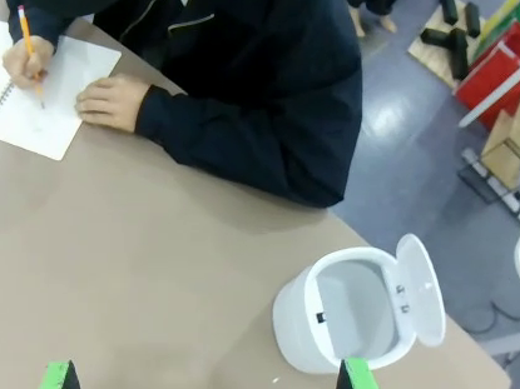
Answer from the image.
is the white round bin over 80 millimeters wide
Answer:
yep
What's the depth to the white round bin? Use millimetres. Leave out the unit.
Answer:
588
